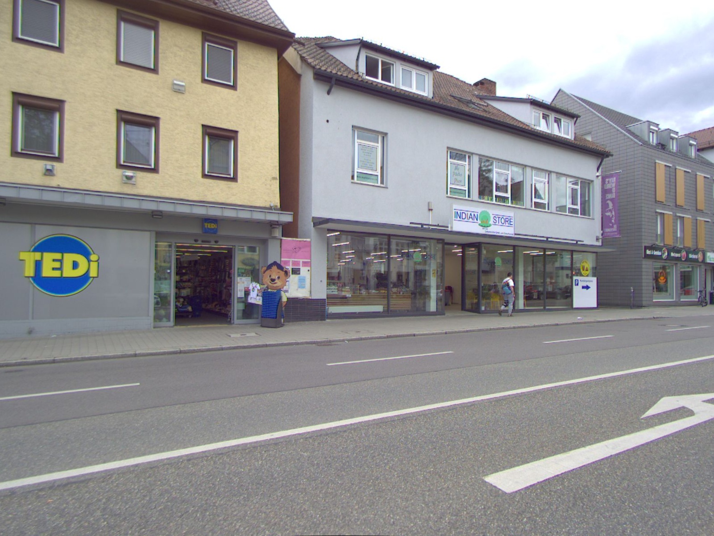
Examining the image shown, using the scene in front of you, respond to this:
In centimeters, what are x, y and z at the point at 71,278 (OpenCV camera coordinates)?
(-729, 25, 1101)

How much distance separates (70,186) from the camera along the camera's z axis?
11.0 metres

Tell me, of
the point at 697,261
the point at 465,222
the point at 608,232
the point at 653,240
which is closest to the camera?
the point at 465,222

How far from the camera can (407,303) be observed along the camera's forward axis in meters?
17.8

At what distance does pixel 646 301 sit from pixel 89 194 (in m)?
28.4

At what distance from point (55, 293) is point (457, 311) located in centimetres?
1343

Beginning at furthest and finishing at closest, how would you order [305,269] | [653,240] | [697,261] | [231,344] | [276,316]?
[697,261]
[653,240]
[305,269]
[276,316]
[231,344]

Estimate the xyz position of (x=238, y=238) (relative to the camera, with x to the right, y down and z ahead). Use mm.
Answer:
(-3704, -872, 13670)

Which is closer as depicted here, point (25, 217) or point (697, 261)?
point (25, 217)

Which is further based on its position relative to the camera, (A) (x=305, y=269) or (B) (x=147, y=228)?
(A) (x=305, y=269)

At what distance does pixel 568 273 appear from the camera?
74.2 ft

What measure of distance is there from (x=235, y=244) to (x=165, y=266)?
7.17ft

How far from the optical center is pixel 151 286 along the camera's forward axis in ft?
40.0

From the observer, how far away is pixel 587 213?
23.6m

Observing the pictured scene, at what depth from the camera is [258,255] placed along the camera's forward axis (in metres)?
14.0

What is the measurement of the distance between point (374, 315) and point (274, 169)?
19.2 feet

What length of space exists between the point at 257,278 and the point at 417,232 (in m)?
6.51

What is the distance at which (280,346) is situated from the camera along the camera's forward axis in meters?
9.60

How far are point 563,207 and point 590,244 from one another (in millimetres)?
2179

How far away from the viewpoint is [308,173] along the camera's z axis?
1471cm

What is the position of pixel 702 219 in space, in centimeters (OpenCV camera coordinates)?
(2302, -311, 2993)

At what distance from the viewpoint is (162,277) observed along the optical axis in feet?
40.9
